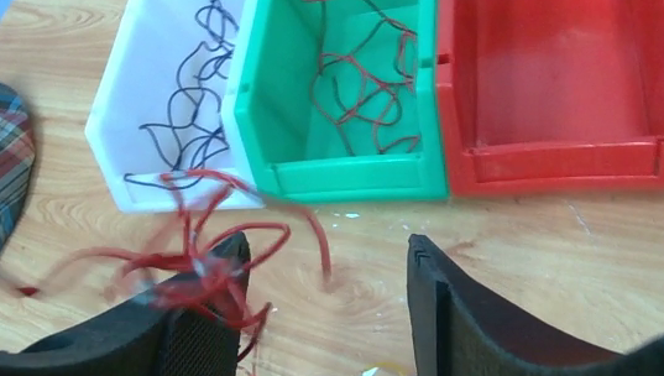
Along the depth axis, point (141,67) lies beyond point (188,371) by 0.31 meters.
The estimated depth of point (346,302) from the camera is 0.33 meters.
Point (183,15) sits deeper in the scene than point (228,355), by 0.30 meters.
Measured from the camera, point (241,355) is 0.34 meters away.
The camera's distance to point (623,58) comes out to 0.32 meters.
